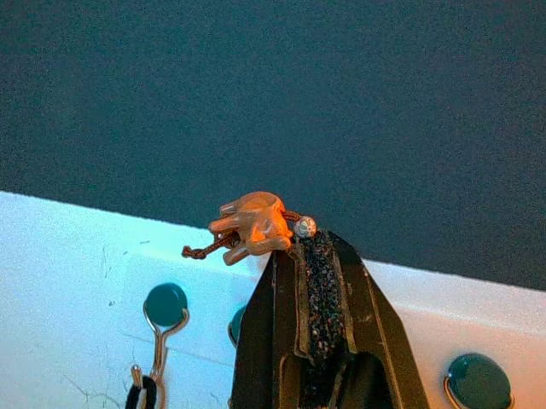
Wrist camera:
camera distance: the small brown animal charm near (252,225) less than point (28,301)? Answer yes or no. Yes
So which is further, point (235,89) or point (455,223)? point (235,89)
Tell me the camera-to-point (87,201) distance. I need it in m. 0.177
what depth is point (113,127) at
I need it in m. 0.178
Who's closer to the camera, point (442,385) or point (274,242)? point (274,242)
